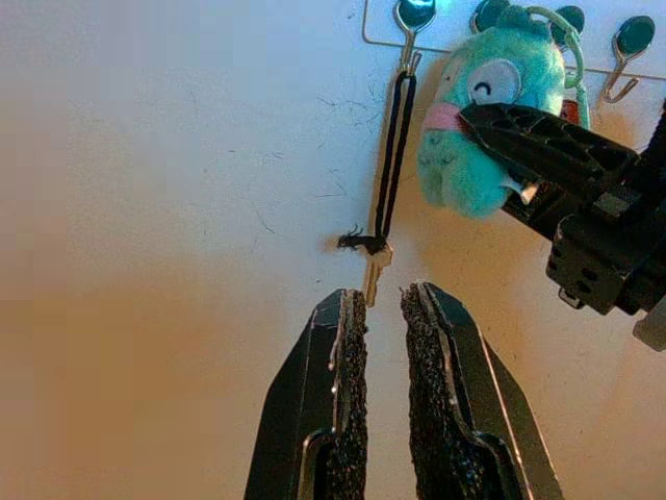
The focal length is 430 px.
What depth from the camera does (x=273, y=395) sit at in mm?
76

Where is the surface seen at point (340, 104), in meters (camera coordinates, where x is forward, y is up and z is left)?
(0.223, 0.076, -0.002)

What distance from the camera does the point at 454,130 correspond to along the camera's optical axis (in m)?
0.191

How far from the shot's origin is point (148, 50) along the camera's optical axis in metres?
0.201

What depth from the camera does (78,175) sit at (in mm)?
219

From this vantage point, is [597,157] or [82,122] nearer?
[597,157]

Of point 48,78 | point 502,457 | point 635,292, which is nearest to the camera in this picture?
point 502,457

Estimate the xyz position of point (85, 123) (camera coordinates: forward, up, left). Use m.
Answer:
(0.209, 0.063, 0.125)

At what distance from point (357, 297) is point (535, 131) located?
11.3cm

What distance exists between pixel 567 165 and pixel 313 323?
11.8 cm

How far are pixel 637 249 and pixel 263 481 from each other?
0.442 feet

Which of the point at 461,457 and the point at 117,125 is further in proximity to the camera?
the point at 117,125

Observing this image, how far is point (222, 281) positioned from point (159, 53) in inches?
4.96

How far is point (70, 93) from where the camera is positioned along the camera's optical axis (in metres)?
0.203

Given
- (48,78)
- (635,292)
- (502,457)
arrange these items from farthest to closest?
(48,78)
(635,292)
(502,457)

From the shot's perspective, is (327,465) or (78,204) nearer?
(327,465)

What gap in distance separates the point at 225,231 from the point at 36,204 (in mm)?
98

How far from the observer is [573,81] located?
211 mm

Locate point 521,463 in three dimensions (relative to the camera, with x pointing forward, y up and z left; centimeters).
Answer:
(6.1, -3.1, -2.7)

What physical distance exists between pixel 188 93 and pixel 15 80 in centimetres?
7.8

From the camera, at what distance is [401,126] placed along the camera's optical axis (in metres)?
0.226

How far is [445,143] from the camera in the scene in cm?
19.5

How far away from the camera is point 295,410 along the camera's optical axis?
0.226 ft
